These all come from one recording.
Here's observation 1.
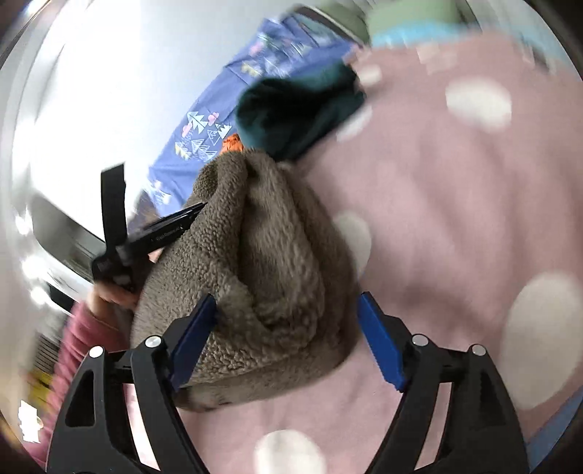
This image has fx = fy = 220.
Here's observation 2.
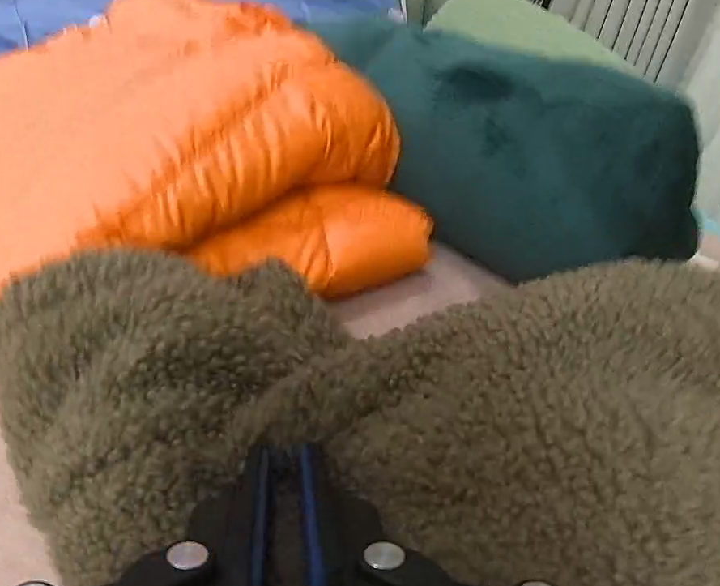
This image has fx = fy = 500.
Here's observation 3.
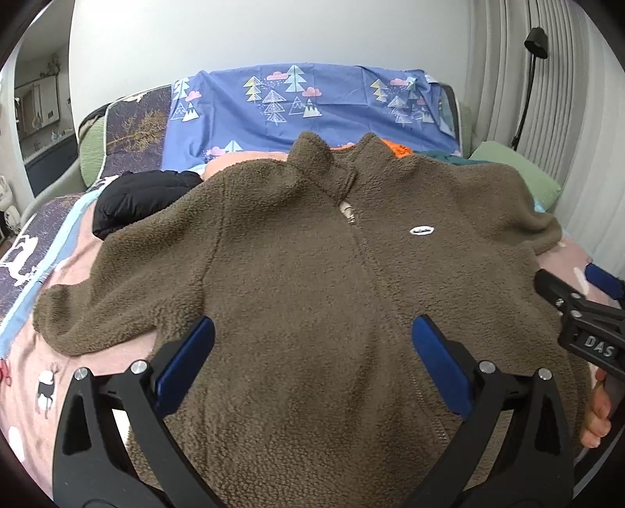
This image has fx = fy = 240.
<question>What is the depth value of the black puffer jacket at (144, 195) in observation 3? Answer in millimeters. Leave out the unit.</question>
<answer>312</answer>
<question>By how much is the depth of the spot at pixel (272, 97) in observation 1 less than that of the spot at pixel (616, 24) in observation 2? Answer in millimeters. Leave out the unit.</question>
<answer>604</answer>
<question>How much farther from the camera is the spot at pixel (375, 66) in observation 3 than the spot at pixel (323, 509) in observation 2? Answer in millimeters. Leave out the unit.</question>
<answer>897</answer>
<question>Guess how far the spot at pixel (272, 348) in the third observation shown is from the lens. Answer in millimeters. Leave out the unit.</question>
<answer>220</answer>
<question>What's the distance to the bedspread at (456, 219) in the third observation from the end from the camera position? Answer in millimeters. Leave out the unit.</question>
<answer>111</answer>
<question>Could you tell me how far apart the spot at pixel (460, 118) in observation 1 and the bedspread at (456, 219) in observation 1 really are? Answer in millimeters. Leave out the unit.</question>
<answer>97</answer>
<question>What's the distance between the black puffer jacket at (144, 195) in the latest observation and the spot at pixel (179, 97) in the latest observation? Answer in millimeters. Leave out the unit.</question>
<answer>910</answer>
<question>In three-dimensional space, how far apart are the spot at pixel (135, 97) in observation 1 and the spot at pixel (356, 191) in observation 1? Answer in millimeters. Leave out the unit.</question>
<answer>1578</answer>
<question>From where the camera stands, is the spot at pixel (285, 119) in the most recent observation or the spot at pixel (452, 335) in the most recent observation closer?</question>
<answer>spot at pixel (452, 335) in the most recent observation</answer>
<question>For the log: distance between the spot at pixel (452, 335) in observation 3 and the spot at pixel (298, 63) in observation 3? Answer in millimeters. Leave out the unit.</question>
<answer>1204</answer>
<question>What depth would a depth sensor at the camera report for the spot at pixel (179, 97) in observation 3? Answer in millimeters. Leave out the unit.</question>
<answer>849</answer>
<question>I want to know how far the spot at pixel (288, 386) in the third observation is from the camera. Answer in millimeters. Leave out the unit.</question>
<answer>193</answer>
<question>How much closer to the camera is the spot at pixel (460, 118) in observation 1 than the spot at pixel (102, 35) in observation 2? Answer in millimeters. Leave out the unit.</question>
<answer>134</answer>
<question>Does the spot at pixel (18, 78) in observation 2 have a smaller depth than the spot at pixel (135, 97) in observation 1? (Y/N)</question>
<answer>Y.</answer>
